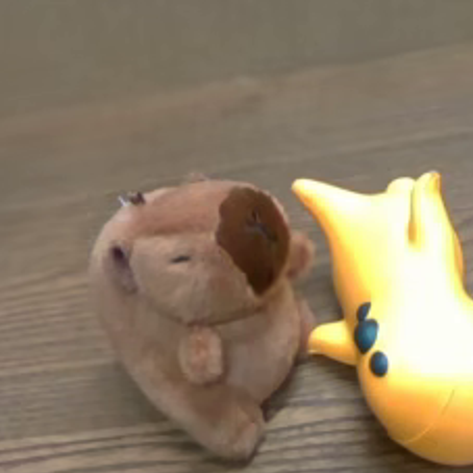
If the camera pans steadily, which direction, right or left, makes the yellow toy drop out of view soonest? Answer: left
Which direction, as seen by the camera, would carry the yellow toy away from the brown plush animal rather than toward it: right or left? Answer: right
